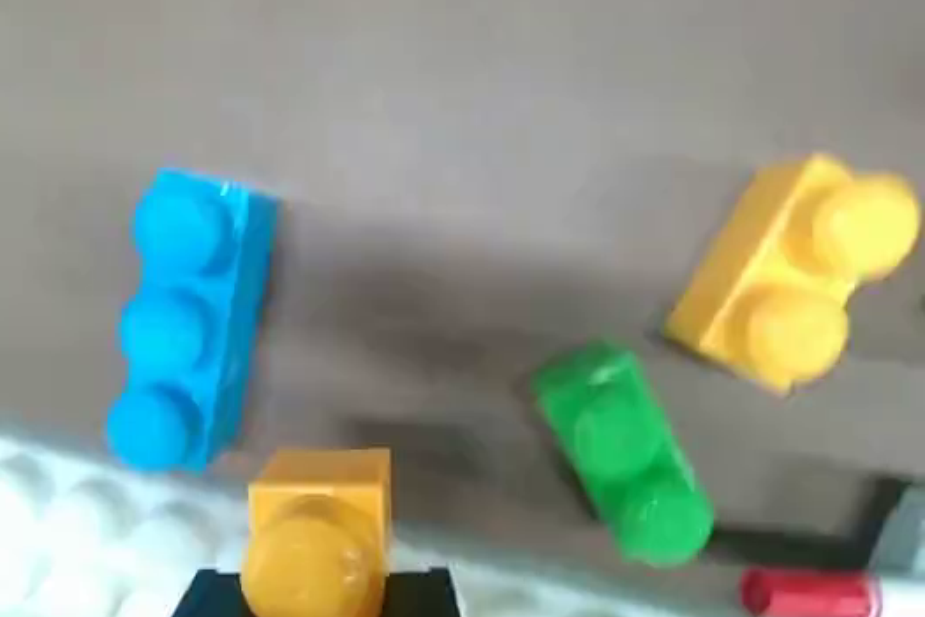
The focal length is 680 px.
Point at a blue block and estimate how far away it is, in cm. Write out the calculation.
Position in the image: (203, 230)
Opposite edges: (167, 470), (211, 181)
Size in the image = √((211 - 167)² + (470 - 181)²) = 292 px
Actual size ≈ 9.0 cm
Depth = focal length × actual size / size in the image = 680 × 9.0 / 292 = 21.0 cm
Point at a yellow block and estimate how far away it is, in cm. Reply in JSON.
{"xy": [813, 230], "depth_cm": 18.3}
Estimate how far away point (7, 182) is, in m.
0.255
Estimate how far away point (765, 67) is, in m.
0.220
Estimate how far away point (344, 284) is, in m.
0.250
